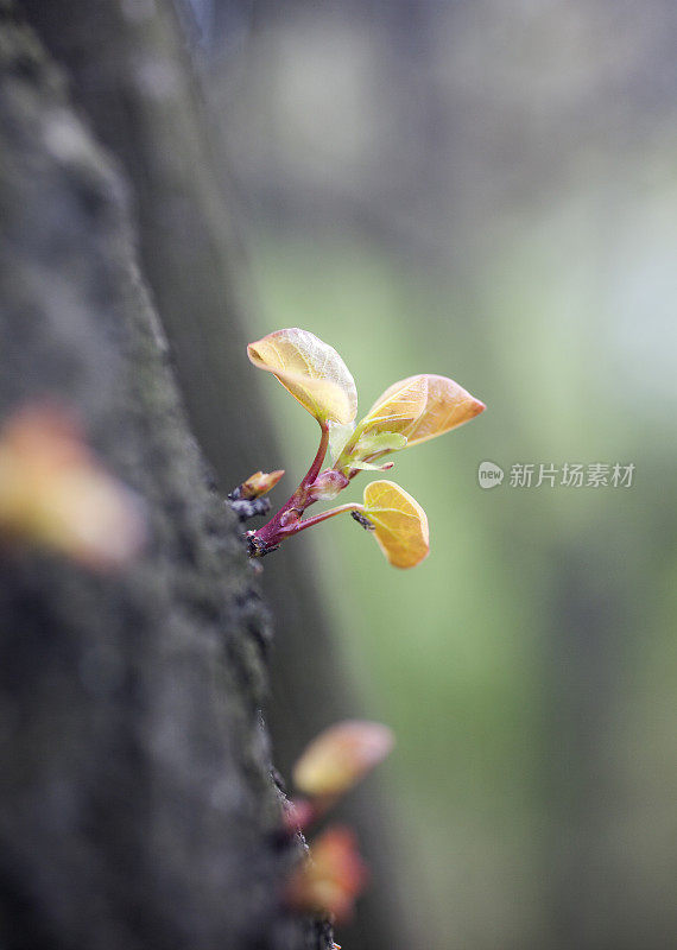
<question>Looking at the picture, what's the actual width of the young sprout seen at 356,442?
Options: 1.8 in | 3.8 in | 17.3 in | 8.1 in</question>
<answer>1.8 in</answer>
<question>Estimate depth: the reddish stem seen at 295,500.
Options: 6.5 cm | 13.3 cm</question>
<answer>13.3 cm</answer>
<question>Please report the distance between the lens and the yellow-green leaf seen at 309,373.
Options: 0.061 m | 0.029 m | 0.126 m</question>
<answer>0.126 m</answer>
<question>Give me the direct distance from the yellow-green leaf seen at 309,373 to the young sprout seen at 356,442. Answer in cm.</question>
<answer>1.6 cm.</answer>
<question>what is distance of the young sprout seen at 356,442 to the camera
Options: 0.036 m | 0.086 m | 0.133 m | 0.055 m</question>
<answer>0.133 m</answer>
